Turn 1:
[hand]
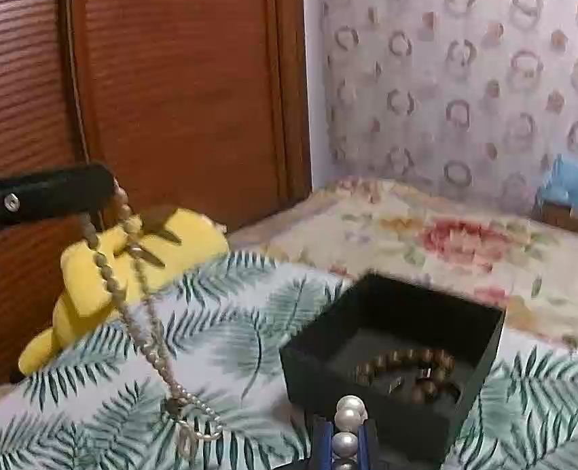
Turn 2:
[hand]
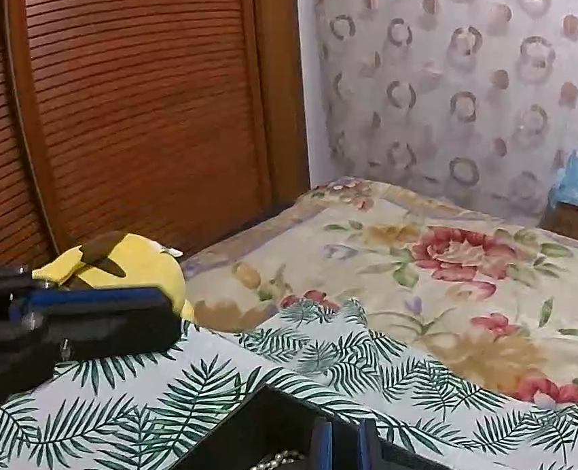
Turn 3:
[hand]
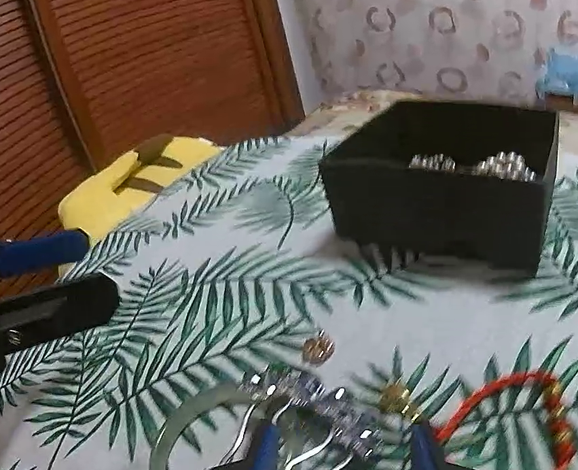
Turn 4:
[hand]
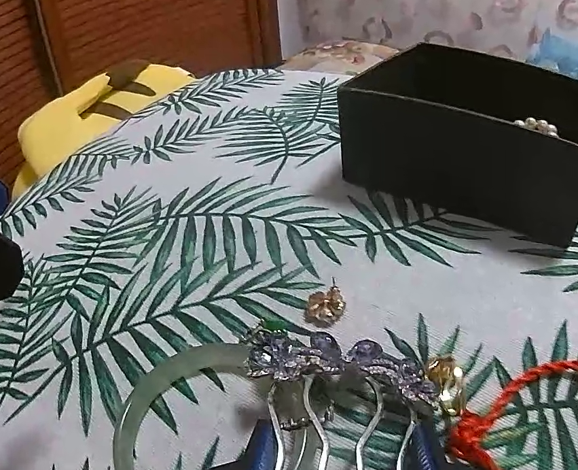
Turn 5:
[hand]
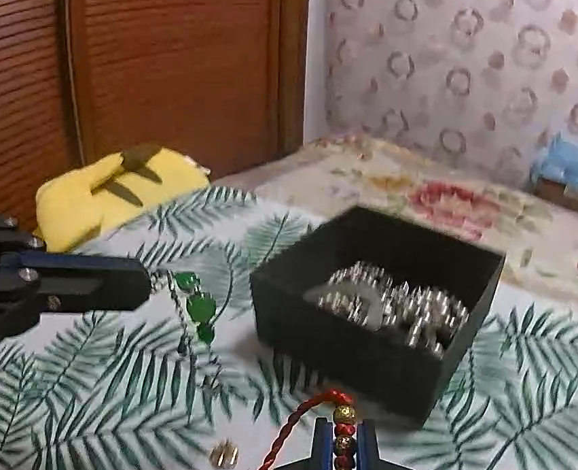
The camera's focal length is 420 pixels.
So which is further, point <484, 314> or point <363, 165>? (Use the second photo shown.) point <363, 165>
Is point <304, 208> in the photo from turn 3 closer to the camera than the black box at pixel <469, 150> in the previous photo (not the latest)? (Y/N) N
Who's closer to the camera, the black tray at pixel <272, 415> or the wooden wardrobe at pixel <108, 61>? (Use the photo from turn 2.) black tray
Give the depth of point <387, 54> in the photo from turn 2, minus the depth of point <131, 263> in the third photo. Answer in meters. 1.58
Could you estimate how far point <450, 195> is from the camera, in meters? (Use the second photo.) 1.99
